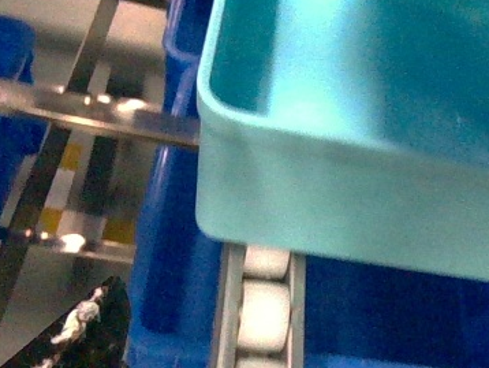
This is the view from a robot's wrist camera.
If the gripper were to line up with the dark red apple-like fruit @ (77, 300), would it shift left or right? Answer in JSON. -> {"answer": null}
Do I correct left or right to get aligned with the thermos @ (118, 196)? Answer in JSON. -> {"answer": null}
